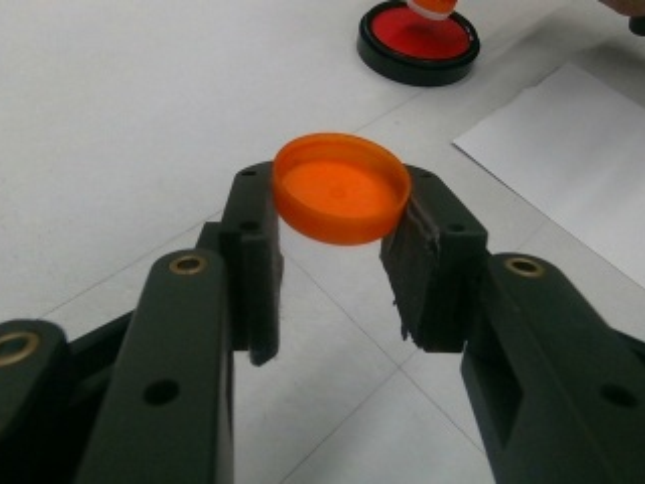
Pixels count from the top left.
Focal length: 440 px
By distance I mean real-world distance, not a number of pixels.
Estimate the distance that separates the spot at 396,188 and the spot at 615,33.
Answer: 0.287 meters.
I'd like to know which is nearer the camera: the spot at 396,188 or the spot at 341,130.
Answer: The spot at 396,188.
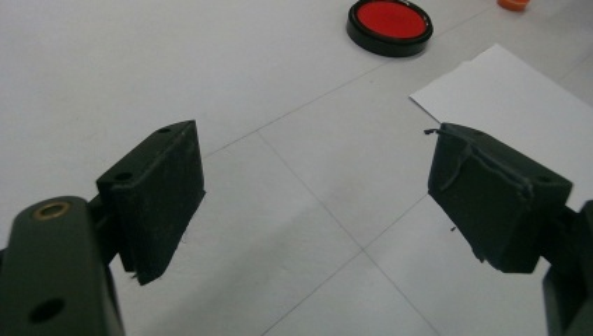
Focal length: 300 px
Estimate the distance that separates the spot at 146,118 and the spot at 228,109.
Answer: 0.050 meters.
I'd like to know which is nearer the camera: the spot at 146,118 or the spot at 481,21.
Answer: The spot at 146,118.
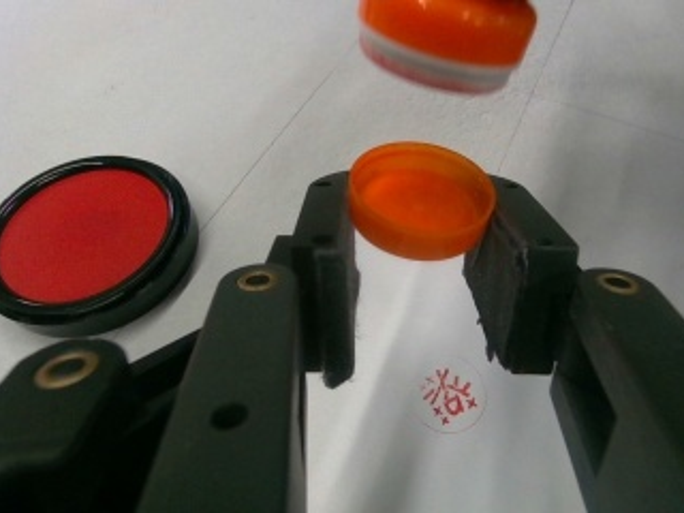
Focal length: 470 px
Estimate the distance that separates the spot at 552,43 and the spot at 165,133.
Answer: 0.196 meters.
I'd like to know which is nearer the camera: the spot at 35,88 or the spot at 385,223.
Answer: The spot at 385,223.
